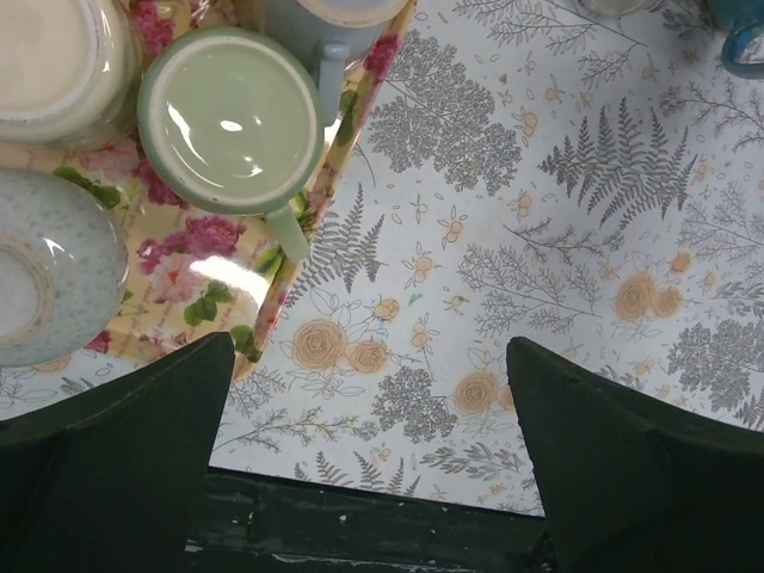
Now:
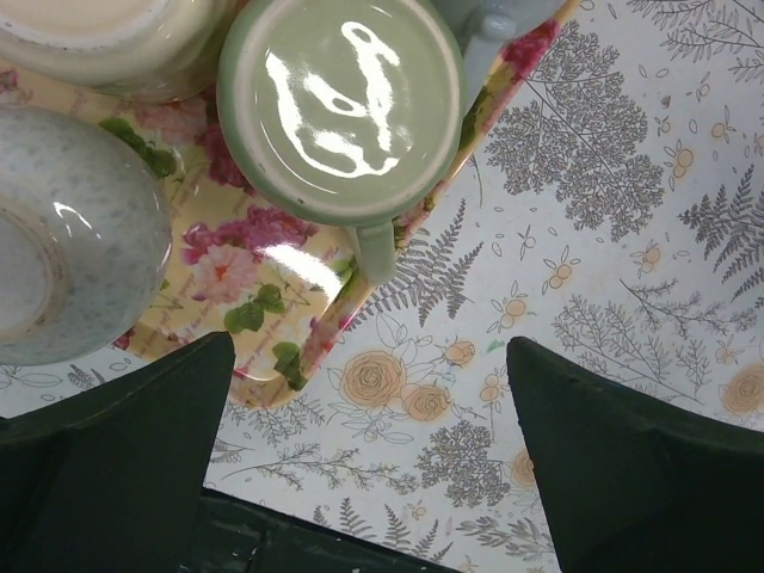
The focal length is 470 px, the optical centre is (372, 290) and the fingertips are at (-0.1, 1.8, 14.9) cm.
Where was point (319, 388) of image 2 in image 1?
[275, 360]
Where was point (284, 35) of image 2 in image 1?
[178, 86]
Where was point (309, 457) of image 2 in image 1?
[280, 422]
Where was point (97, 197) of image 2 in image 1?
[64, 224]
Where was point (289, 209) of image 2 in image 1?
[209, 208]
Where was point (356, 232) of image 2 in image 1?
[264, 217]
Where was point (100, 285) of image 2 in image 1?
[78, 289]
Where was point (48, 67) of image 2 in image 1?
[13, 136]
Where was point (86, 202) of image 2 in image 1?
[56, 228]
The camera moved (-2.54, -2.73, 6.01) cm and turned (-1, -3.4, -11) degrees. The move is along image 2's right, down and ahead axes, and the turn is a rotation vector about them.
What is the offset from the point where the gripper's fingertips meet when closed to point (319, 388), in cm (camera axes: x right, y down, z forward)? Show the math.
Match in image 1: (275, 360)
Lens distortion: small
Without the rotation = (275, 360) rotated by (1, 3.4, 11) degrees = (293, 334)
Parallax in y = 334 - 388 = -54 px
Pixels from centre = 334 - 290 = 44 px
Depth = (focal length * move down - pixels from centre * move ahead) / parallax = (470 * (-2.73) - 44 * 6.01) / (-54) = (-1283.1 - 264.44) / (-54) = -1547.54 / (-54) = 28.7 cm
Right of the camera = (x - centre x) * depth / focal length = (319 - 372) * 28.7 / 470 = -3.2 cm
Down from the camera = (y - centre y) * depth / focal length = (388 - 290) * 28.7 / 470 = 6.0 cm
From the fingertips = (right, down, depth) - fingertips = (-3.2, 6.0, 28.7) - (-0.1, 1.8, 14.9) = (-3.1, 4.2, 13.8) cm
Between the fingers? no
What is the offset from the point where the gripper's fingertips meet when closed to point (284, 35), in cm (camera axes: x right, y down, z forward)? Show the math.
Match in image 1: (178, 86)
Lens distortion: small
Without the rotation = (178, 86) rotated by (1, 3.4, 11) degrees = (251, 50)
Parallax in x = 251 - 284 = -33 px
Pixels from centre = 251 - 372 = -121 px
Depth = (focal length * move right - pixels from centre * move ahead) / parallax = (470 * (-2.54) - (-121) * 6.01) / (-33) = (-1193.8 - (-727.21)) / (-33) = -466.59 / (-33) = 14.1 cm
Right of the camera = (x - centre x) * depth / focal length = (284 - 372) * 14.1 / 470 = -2.6 cm
Down from the camera = (y - centre y) * depth / focal length = (35 - 290) * 14.1 / 470 = -7.7 cm
From the fingertips = (right, down, depth) - fingertips = (-2.6, -7.7, 14.1) - (-0.1, 1.8, 14.9) = (-2.5, -9.5, -0.8) cm
Between the fingers? no
